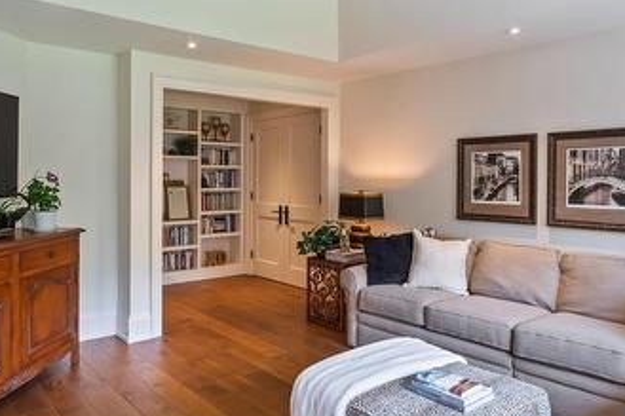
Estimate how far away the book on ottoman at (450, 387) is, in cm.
211.3
